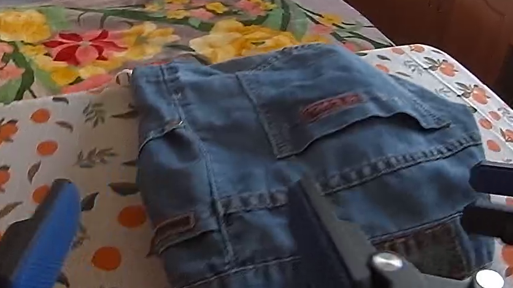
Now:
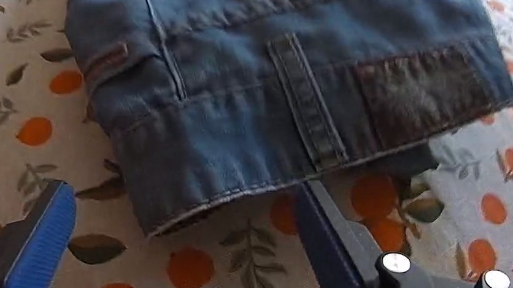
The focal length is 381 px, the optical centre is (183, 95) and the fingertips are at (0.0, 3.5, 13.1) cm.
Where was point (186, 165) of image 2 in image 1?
out of view
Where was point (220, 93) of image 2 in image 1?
[260, 265]
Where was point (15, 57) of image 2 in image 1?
[86, 183]
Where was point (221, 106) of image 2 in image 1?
[259, 275]
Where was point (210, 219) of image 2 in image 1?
out of view
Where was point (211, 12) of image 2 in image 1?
[259, 194]
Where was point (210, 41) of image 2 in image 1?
[256, 222]
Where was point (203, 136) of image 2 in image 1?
out of view
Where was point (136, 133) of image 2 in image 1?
out of view
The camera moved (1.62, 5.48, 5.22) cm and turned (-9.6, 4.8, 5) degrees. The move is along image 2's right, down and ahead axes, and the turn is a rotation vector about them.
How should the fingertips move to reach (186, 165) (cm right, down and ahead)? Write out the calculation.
In image 1: out of view, so can't triangulate
Depth by eye ≈ 13.2 cm
Right of the camera = (x − centre x) × depth / focal length = (186 − 183) × 13.2 / 381 = 0.1 cm
Down from the camera = (y − centre y) × depth / focal length = (165 − 95) × 13.2 / 381 = 2.4 cm
Offset = (right, down, depth) − fingertips = (0.1, 2.4, 13.2) − (0.0, 3.5, 13.1) = (0.1, -1.1, 0.1) cm
Between the fingers? yes
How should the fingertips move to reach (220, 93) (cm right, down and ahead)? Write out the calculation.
In image 1: (260, 265)
Lens distortion: too large to triangulate
Depth by eye ≈ 14.6 cm
Right of the camera = (x − centre x) × depth / focal length = (220 − 183) × 14.6 / 381 = 1.4 cm
Down from the camera = (y − centre y) × depth / focal length = (93 − 95) × 14.6 / 381 = -0.1 cm
Offset = (right, down, depth) − fingertips = (1.4, -0.1, 14.6) − (0.0, 3.5, 13.1) = (1.4, -3.6, 1.5) cm
Between the fingers? no
